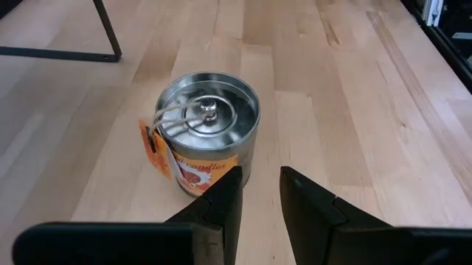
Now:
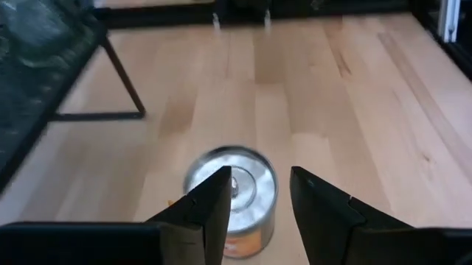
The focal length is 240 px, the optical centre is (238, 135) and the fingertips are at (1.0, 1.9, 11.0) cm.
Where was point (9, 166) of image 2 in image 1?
out of view
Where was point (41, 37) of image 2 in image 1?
out of view
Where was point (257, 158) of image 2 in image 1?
[240, 88]
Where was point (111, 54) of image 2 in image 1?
out of view
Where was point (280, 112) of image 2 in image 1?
[266, 71]
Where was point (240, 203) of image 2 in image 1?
[217, 127]
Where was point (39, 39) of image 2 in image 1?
out of view
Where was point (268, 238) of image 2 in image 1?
[246, 177]
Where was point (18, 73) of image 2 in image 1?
out of view
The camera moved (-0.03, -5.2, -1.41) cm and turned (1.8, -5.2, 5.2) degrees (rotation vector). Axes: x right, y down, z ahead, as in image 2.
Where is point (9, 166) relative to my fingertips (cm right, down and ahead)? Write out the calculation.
In image 1: out of view, so can't triangulate
Depth by eye ≈ 15.9 cm
Right of the camera ≈ -15.4 cm
Down from the camera ≈ 2.1 cm
Offset = (right, down, depth) - fingertips = (-15.4, 2.1, 15.9) - (1.0, 1.9, 11.0) = (-16.4, 0.2, 4.9) cm
Between the fingers? no
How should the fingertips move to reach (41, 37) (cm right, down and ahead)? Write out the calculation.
In image 1: out of view, so can't triangulate
Depth by eye ≈ 21.2 cm
Right of the camera ≈ -17.6 cm
Down from the camera ≈ -8.8 cm
Offset = (right, down, depth) - fingertips = (-17.6, -8.8, 21.2) - (1.0, 1.9, 11.0) = (-18.6, -10.7, 10.2) cm
Between the fingers? no
